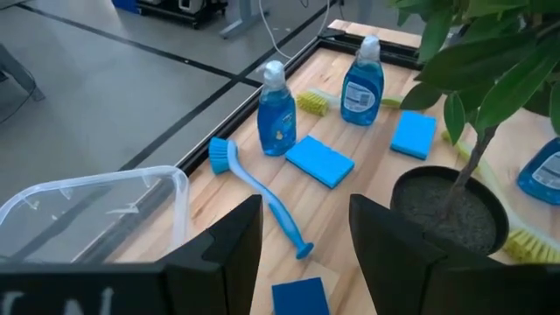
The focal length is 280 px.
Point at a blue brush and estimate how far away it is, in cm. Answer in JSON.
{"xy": [222, 151], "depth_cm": 48.3}
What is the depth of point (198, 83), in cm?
221.8
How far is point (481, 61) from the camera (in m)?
0.129
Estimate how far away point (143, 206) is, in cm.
33.3
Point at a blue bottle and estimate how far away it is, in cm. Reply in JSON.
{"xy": [539, 175], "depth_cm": 41.1}
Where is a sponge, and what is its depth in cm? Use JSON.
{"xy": [415, 132], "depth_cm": 51.6}
